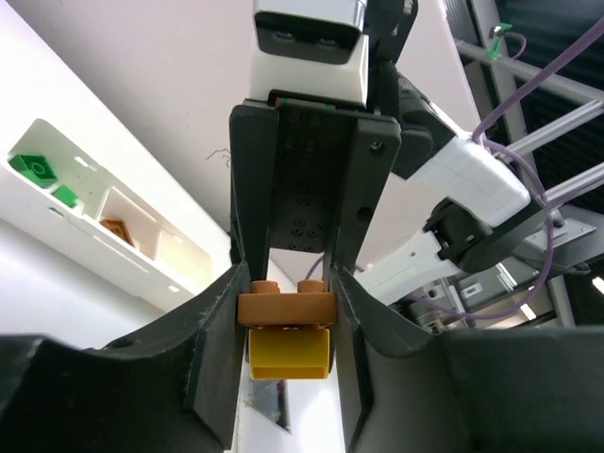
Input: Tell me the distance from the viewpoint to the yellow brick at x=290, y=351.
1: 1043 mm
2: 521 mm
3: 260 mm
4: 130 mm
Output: 4
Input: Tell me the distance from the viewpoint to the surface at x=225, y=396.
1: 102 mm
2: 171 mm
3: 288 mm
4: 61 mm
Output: 1
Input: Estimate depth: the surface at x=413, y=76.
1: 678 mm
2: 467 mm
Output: 1
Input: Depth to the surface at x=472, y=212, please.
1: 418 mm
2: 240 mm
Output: 1
